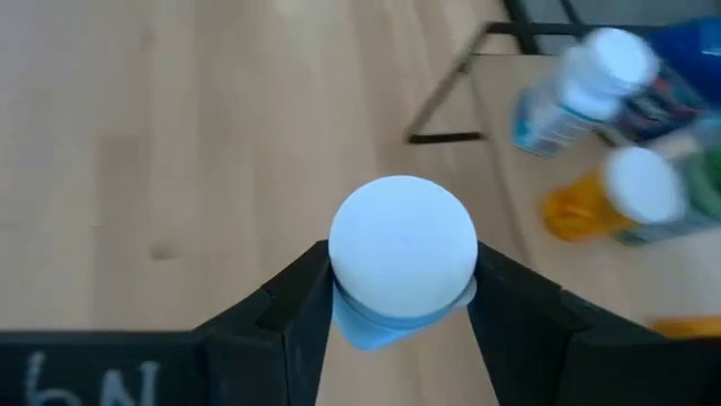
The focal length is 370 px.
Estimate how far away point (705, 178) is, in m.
0.208
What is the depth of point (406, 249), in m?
0.095
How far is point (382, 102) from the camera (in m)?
0.442
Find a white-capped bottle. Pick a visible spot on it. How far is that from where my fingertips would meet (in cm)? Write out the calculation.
Where the fingertips would meet: at (393, 264), depth ≈ 10.9 cm
White-capped bottle: at (402, 254), depth ≈ 9.4 cm
Ahead = object depth − fingertip depth = 9.4 − 10.9 = -1.5 cm
Right of the fingertips ≈ 0.1 cm
Down from the fingertips ≈ -0.5 cm
Straight-line distance = √(ahead² + right² + down²) = √((-1.5)² + 0.1² + (-0.5)²) = 1.6 cm
